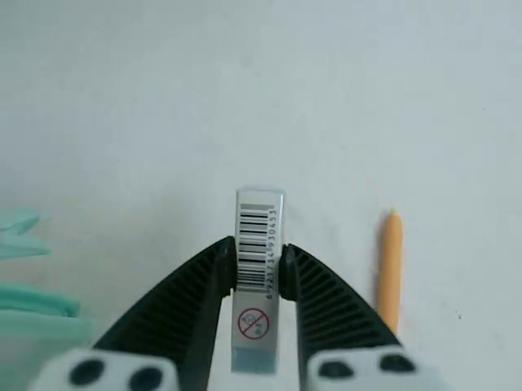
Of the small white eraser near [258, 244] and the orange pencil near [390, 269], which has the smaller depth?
The small white eraser
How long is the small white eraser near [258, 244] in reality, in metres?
0.07 metres
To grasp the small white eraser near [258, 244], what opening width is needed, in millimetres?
15 millimetres
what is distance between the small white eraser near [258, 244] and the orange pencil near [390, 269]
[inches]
5 inches
